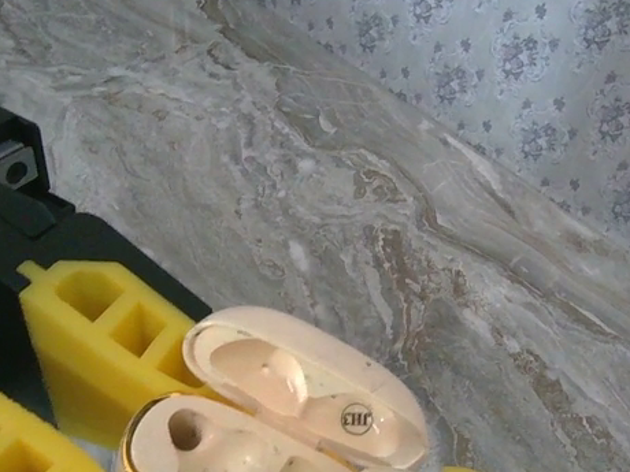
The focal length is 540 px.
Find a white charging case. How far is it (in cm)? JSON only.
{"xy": [317, 413], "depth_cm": 11.3}
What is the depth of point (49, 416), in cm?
13.4
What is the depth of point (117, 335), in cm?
11.1
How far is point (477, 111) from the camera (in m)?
0.590
